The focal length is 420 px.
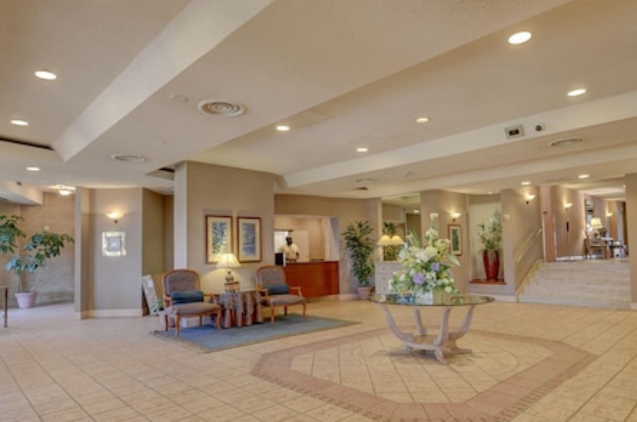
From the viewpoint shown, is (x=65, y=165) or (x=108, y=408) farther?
(x=65, y=165)

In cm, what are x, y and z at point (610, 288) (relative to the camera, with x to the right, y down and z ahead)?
(666, 177, 924)

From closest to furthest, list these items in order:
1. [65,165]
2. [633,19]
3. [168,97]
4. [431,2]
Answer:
1. [431,2]
2. [633,19]
3. [168,97]
4. [65,165]

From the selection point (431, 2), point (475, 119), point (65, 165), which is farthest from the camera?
point (65, 165)

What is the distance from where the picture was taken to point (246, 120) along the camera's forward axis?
481 centimetres

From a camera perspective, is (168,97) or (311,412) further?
(168,97)

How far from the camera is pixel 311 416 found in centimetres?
329

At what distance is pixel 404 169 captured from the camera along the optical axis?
767cm

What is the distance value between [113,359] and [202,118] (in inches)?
129

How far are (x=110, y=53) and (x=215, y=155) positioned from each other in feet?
11.9

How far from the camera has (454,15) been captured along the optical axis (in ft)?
8.90

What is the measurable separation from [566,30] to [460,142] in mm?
3030

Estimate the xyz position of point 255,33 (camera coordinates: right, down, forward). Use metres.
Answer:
(-0.43, -1.22, 2.89)

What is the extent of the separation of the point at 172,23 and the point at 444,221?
8.92 metres

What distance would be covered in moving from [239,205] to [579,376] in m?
6.16

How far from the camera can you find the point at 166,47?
3494mm

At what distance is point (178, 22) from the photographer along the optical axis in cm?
324

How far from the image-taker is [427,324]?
24.3 feet

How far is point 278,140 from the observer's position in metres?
6.51

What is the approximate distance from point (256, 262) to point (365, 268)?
4168 millimetres

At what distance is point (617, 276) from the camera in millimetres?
9780

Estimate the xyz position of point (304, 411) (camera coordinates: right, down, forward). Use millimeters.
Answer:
(-116, 1664, 3414)

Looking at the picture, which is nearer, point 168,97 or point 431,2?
point 431,2
